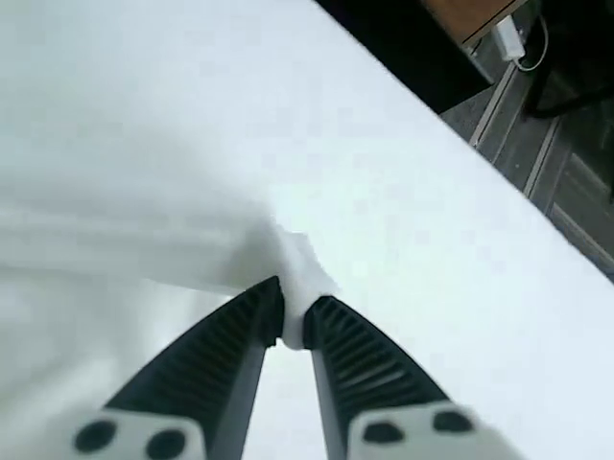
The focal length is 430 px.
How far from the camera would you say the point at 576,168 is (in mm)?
1491

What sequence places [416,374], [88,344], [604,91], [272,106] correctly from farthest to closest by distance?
[604,91], [272,106], [88,344], [416,374]

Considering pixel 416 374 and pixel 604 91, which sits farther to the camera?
pixel 604 91

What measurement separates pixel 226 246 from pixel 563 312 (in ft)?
0.653

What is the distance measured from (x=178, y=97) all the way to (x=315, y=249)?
0.091 meters

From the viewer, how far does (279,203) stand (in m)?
0.199

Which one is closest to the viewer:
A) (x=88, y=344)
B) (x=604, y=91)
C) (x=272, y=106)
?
(x=88, y=344)

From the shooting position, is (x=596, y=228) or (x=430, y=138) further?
(x=596, y=228)

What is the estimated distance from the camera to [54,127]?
172 millimetres

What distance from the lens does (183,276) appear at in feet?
0.557

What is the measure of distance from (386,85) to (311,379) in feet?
0.510

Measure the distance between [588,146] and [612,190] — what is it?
178mm

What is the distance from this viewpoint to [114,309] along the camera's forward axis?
165mm

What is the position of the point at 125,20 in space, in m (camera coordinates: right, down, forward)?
(-0.078, -0.090, 0.193)

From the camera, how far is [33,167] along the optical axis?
0.166 m

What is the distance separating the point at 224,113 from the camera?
0.199 meters

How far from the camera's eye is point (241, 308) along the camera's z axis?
0.383 feet

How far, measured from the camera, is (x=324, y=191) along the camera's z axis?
209mm

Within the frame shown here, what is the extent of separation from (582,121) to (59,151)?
5.928 feet

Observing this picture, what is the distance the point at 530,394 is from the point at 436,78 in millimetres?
766

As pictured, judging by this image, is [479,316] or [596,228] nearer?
[479,316]

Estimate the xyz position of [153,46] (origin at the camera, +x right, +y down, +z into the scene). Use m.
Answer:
(-0.066, -0.079, 0.195)

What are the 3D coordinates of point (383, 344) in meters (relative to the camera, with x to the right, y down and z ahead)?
(0.019, 0.028, 0.102)
